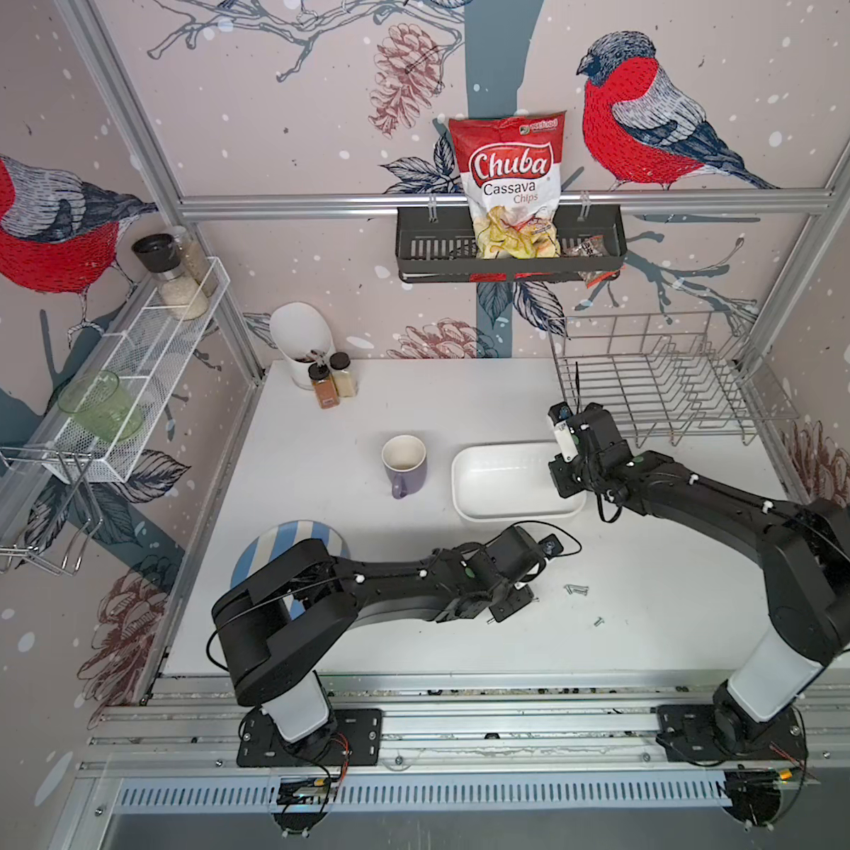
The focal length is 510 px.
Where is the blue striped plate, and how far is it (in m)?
(274, 542), 0.950 m
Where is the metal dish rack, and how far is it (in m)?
(678, 378), 1.129 m
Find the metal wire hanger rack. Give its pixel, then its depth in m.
(37, 506), 0.681 m
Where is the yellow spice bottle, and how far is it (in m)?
(347, 384), 1.147 m
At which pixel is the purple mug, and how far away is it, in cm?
(404, 456), 98.8 cm
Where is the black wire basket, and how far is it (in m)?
(432, 247), 0.952 m
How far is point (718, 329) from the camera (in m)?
1.225
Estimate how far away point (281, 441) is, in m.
1.108
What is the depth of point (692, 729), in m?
0.745
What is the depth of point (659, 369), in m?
1.180
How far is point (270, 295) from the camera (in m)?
1.130
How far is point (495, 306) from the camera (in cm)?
117.7
